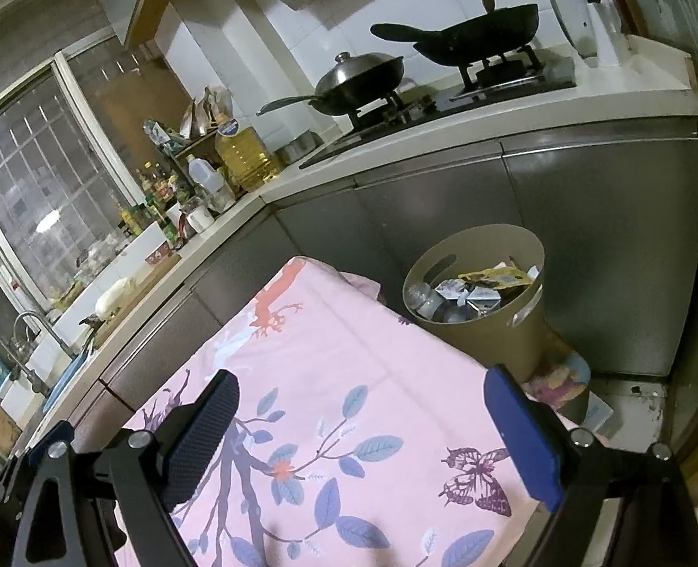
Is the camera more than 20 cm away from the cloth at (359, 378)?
Yes

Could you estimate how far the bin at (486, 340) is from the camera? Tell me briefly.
It's roughly 37.6 cm from the lens.

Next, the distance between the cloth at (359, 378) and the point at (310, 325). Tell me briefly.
approx 14.5 cm

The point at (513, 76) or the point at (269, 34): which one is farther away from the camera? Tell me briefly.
The point at (269, 34), by depth.

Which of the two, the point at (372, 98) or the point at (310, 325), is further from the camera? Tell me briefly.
The point at (372, 98), by depth.

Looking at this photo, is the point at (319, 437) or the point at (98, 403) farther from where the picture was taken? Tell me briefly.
The point at (98, 403) lies farther out.

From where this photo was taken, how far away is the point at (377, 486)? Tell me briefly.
I'd estimate 24.3 cm.

